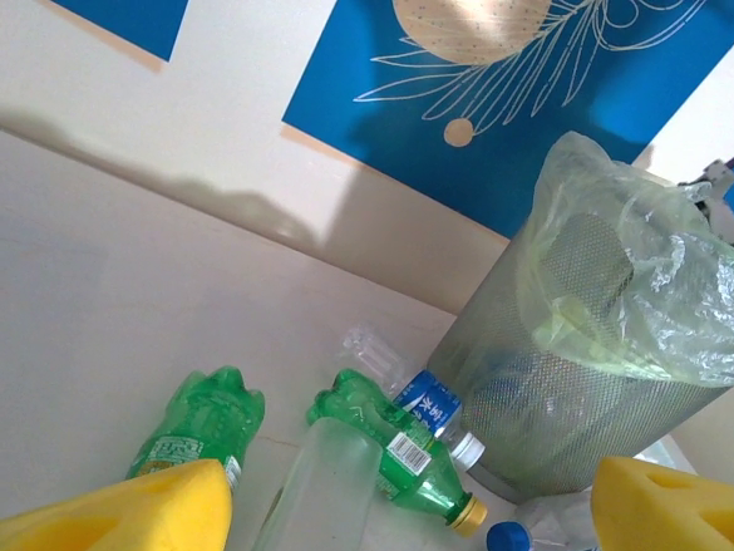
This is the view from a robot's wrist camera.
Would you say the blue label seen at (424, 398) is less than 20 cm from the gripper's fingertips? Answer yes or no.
no
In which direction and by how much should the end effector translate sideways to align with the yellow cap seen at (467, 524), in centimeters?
4.6 cm to the right
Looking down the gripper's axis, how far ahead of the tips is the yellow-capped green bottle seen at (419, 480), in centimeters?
20.3 cm
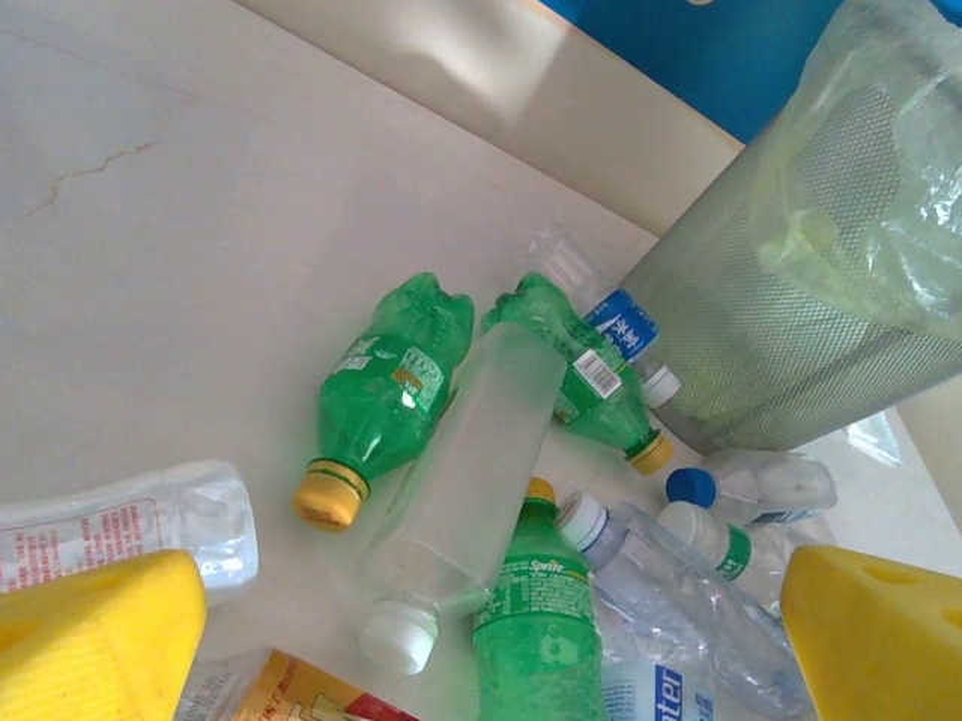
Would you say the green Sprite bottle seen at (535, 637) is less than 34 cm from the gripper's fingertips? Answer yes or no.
yes
